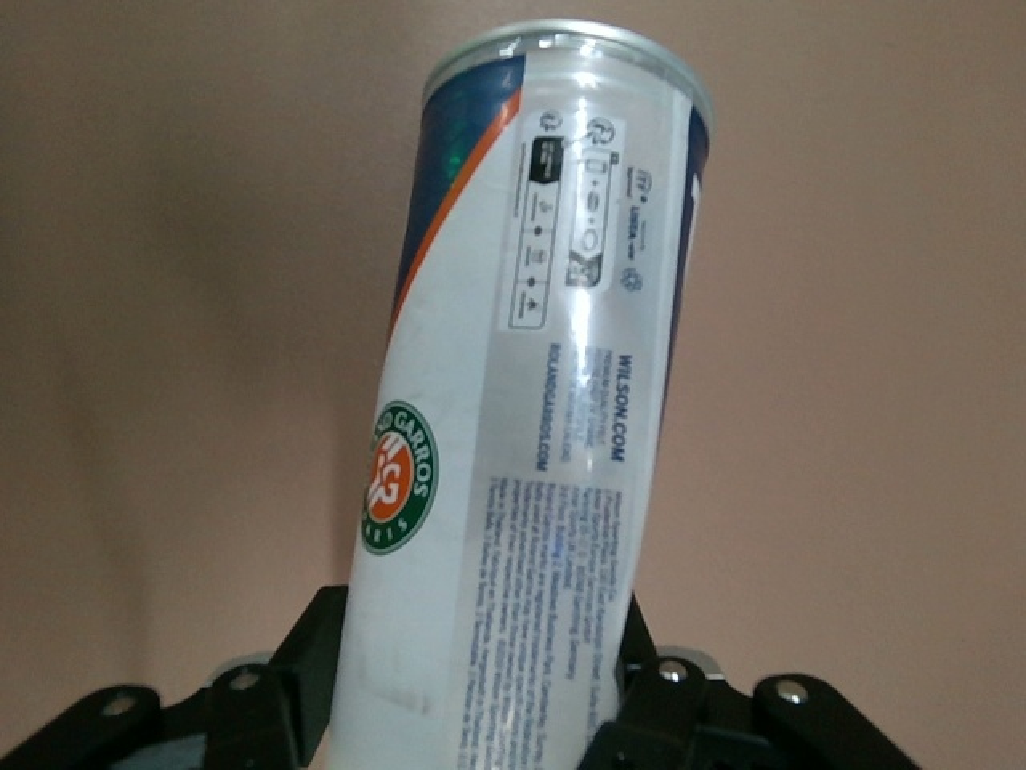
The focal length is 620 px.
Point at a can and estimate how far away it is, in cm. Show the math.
Location: (561, 159)
Opposite edges: (382, 383), (659, 425)
Size in pixels = √((659 − 382)² + (425 − 383)²) = 280 px
Physical size ≈ 6.0 cm
Depth = focal length × physical size ÷ size in pixels = 620 × 6.0 ÷ 280 = 13.3 cm
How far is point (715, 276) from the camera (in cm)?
26.4
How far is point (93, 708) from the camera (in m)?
0.10
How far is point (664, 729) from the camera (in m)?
0.09
